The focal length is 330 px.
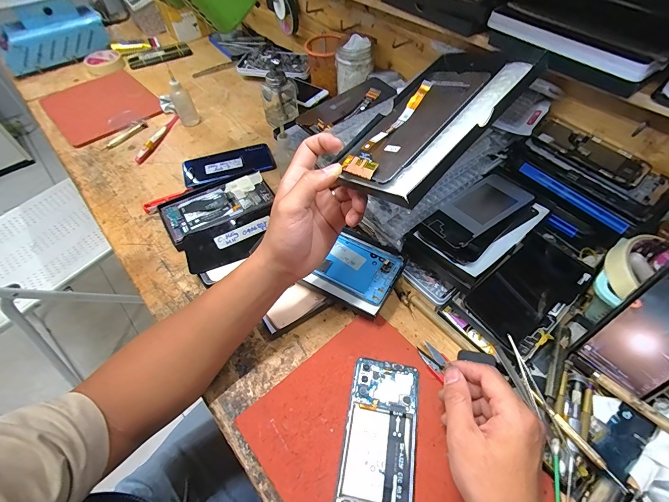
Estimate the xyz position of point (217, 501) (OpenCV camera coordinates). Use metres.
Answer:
(-0.156, 0.334, 0.435)

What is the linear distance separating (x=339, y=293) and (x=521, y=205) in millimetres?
262

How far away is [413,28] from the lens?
527 mm

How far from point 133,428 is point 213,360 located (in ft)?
0.298

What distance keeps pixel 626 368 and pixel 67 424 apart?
0.526 m

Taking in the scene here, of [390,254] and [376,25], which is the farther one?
[376,25]

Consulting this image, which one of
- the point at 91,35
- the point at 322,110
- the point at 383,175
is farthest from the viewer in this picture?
the point at 91,35

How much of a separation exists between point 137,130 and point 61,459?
57.5 centimetres

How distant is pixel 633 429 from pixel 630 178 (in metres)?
0.268

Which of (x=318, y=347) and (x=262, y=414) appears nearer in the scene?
(x=262, y=414)

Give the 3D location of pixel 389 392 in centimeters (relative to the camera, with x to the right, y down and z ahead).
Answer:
(5.8, 15.0, 34.7)

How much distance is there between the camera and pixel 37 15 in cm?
64.8

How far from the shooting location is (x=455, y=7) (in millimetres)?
401

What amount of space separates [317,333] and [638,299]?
32.9 centimetres

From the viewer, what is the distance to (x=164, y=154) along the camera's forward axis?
1.952ft

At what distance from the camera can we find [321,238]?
0.338m

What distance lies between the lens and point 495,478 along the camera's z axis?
243mm

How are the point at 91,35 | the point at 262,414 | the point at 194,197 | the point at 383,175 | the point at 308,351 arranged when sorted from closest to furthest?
the point at 383,175 → the point at 262,414 → the point at 308,351 → the point at 194,197 → the point at 91,35

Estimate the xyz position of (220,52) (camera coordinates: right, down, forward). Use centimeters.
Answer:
(-29.8, -51.9, 85.5)

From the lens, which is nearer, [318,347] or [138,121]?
[318,347]

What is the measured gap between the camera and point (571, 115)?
43.2cm

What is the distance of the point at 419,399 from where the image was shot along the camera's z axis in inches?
13.69

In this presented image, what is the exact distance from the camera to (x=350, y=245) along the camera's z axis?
448 mm
